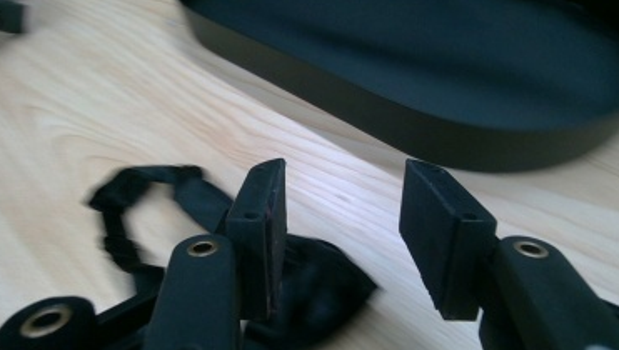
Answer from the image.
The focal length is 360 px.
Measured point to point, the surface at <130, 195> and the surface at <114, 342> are 12.9 centimeters apart.
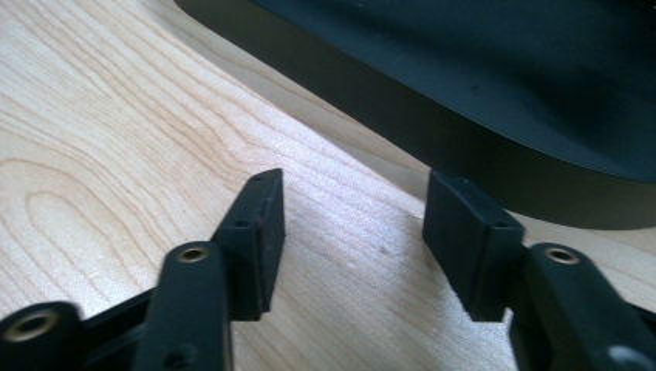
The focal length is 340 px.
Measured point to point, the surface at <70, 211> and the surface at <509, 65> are 18.0 centimeters apart.
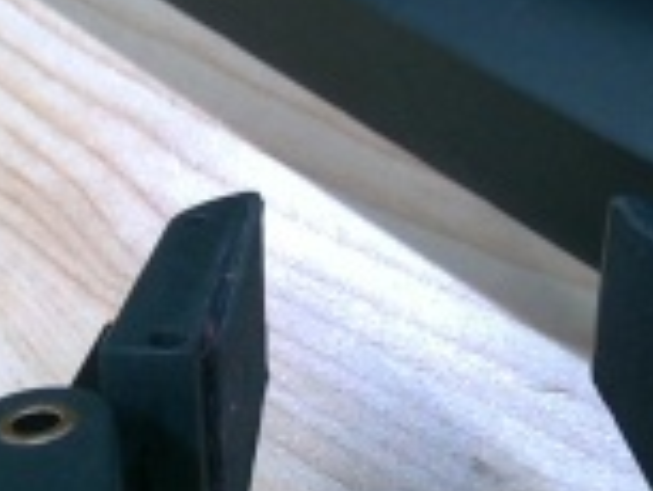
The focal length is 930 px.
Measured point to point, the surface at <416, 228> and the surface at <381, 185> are 1.0 centimeters apart.
